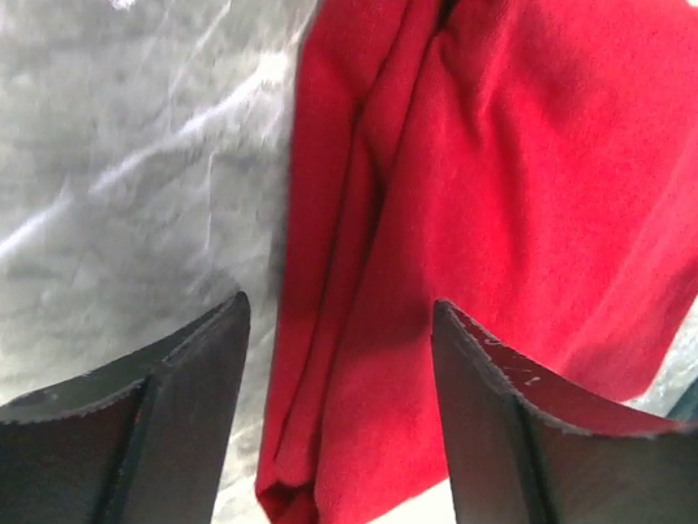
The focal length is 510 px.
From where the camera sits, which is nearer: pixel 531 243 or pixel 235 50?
pixel 235 50

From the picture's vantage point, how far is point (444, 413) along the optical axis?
0.119 m

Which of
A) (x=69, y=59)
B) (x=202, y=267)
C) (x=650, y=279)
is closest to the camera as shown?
(x=69, y=59)

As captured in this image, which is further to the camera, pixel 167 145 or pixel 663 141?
pixel 663 141

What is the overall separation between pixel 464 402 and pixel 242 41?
91 millimetres

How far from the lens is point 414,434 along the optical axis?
18.4cm

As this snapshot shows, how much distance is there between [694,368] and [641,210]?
0.409 m

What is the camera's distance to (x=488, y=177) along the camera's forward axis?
14.5 centimetres

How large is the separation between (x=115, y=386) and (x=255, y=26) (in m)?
0.081

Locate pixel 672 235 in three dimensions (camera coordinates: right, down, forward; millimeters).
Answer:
(153, -13, 235)

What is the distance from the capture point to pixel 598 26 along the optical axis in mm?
131

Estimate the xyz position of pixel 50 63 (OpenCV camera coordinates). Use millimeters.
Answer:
(-58, -38, 97)

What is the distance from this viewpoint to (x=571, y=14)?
0.412ft

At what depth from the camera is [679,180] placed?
0.676 ft

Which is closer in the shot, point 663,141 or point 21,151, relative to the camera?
point 21,151

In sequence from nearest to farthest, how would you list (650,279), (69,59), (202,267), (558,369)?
1. (69,59)
2. (202,267)
3. (558,369)
4. (650,279)

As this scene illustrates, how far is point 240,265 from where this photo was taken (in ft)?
0.477

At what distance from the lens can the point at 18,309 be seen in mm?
119

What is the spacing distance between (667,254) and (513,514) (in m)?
0.226

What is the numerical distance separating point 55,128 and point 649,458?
11.4 centimetres

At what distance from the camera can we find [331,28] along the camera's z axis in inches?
4.73

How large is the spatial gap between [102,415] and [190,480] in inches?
1.57

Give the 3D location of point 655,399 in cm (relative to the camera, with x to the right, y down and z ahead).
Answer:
(28.6, 12.8, 46.9)
